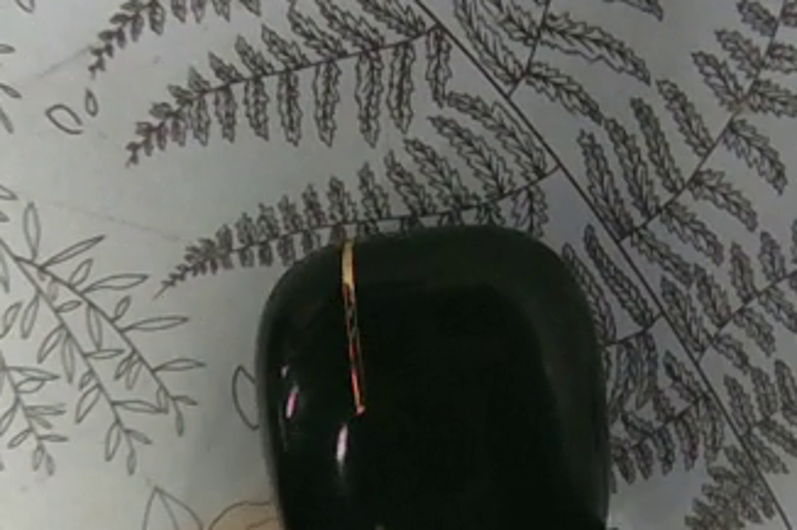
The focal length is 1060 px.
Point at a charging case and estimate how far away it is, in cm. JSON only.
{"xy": [433, 421], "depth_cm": 12.8}
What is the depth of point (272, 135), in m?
0.14
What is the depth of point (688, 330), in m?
0.15
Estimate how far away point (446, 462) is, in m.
0.13
